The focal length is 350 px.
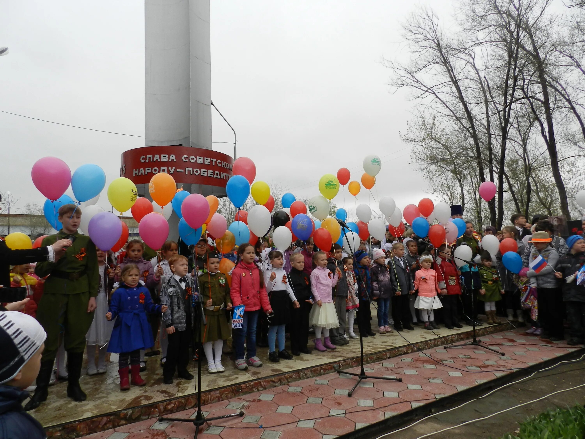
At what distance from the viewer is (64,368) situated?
429cm

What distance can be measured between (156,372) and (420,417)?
3.11m

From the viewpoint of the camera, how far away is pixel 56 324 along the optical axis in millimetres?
3504

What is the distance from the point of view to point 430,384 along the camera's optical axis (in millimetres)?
3973

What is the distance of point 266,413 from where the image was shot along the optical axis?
11.0ft

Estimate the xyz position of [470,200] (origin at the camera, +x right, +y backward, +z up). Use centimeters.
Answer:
(1155, -2253, 125)

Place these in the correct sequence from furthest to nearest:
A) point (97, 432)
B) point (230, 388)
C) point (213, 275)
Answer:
1. point (213, 275)
2. point (230, 388)
3. point (97, 432)

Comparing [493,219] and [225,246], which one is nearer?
[225,246]

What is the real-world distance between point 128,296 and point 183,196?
1918mm

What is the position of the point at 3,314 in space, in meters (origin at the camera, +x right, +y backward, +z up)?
(-1.00, -1.21, -0.33)

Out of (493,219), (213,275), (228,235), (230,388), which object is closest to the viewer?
(230,388)

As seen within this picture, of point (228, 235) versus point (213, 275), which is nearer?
point (213, 275)

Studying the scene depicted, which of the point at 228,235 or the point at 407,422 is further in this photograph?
the point at 228,235

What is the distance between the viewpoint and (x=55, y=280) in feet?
11.7

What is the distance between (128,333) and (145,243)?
1133 mm

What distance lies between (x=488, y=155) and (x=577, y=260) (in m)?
10.3

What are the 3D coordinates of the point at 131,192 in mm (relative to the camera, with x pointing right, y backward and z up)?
(-2075, -4469, 352)

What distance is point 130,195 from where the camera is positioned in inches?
176

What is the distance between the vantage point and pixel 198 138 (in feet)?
26.6

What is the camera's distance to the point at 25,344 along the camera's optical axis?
1203mm

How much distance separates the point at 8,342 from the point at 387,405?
10.8 feet

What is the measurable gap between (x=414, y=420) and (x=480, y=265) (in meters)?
4.38

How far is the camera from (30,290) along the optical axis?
441 centimetres
